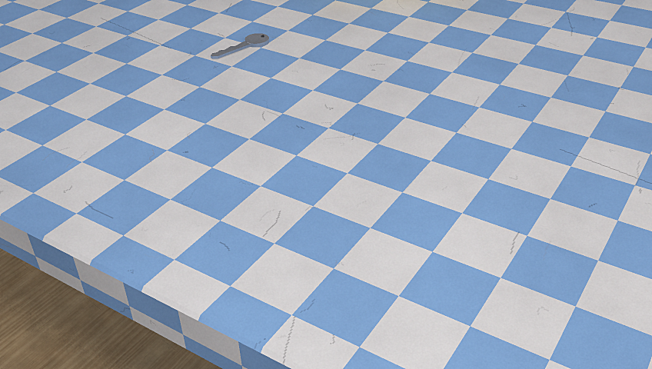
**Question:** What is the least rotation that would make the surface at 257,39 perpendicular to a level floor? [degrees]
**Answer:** 88°

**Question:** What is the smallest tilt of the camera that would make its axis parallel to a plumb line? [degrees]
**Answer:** 53°

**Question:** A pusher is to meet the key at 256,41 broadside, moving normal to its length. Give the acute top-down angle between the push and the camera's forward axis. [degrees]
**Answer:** 49°

